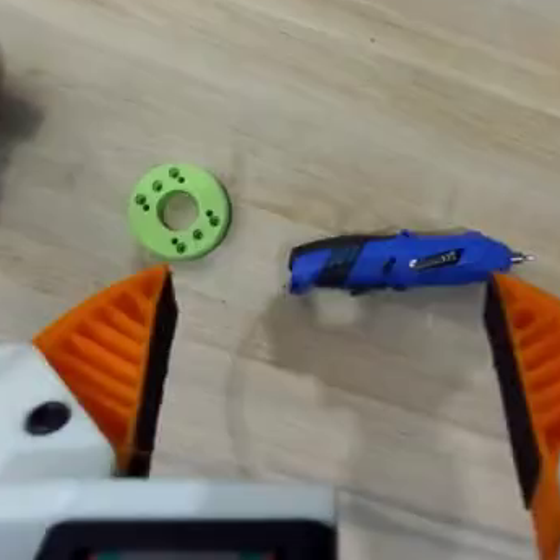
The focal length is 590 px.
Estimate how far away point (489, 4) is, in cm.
58.8
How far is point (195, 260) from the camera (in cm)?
55.3
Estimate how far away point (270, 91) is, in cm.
56.8
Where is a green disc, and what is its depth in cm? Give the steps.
Pixel: (176, 244)
Edge pixels: (129, 211), (229, 211)
Size in pixels = 229 - 129 = 100 px
Real size: about 9.0 cm
Distance from the camera = focal length * real size / size in pixels = 590 * 9.0 / 100 = 53.1 cm
